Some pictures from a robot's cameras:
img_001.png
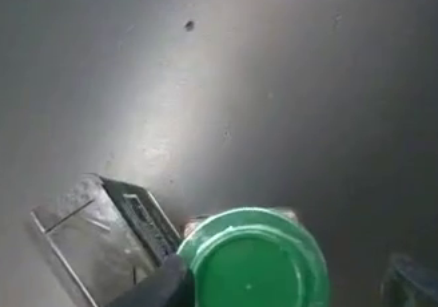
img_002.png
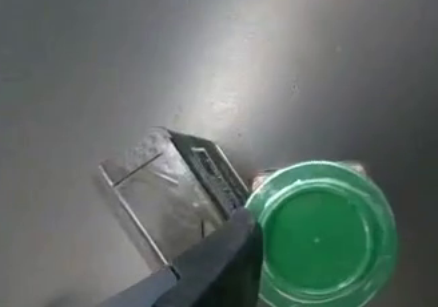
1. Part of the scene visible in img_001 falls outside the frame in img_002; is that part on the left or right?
Right.
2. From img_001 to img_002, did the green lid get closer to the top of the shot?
Yes.
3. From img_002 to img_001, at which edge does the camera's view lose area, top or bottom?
Bottom.
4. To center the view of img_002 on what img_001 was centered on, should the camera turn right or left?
Right.
